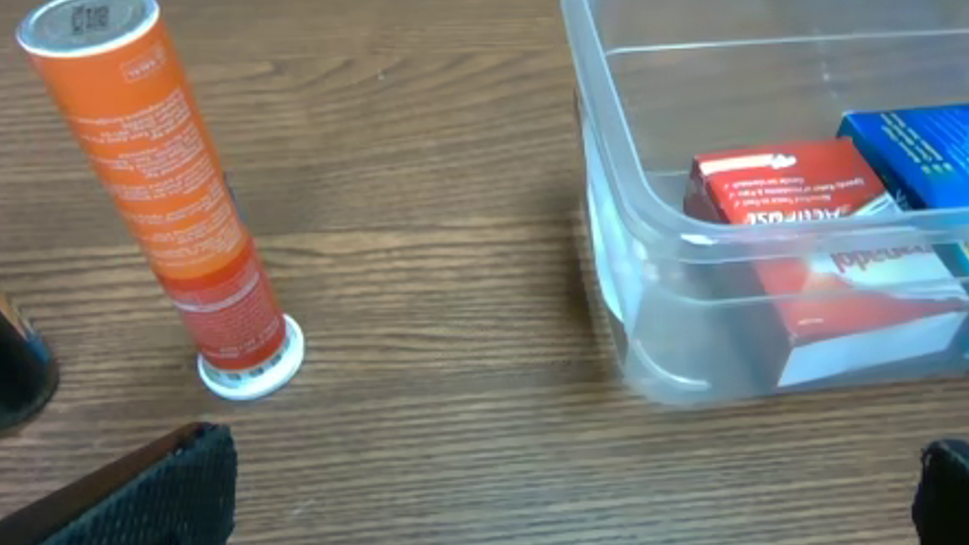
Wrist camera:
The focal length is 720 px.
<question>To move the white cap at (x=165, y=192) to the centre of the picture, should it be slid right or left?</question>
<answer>Right.</answer>
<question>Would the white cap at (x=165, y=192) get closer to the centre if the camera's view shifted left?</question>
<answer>Yes.</answer>
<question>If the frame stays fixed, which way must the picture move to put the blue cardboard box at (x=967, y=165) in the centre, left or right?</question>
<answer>Left.</answer>
